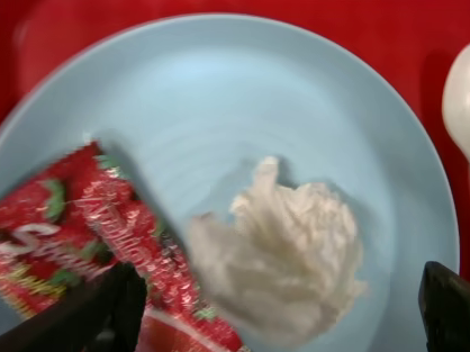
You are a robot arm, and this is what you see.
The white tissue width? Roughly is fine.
7 centimetres
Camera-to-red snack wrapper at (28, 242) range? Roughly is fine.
13 centimetres
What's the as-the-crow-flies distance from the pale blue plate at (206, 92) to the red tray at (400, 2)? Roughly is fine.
10 centimetres
